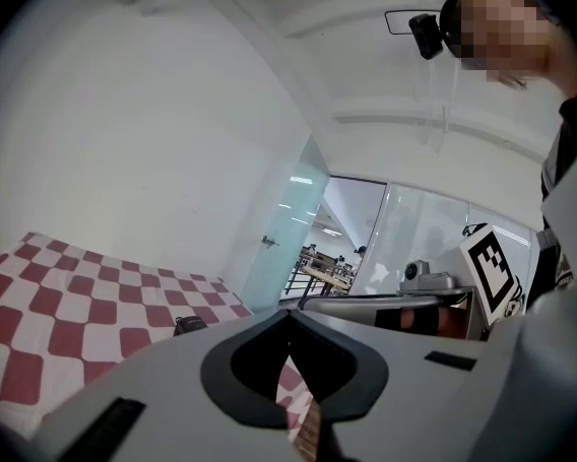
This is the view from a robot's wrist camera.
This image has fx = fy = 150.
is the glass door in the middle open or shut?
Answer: open
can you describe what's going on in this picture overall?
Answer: it's a wide, tilted view from a gripper with dark fingers at the bottom, looking over a checkered surface beside a plain white wall. there's a glass door further back opening onto a room with tables and equipment. on the right there's a black and white square marker, and someone's blurred-out face is at the top right.
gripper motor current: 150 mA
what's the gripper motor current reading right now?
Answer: 150 mA
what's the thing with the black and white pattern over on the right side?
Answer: a square fiducial marker
Estimate depth: the point located at <189, 326>.
Answer: 0.26 metres
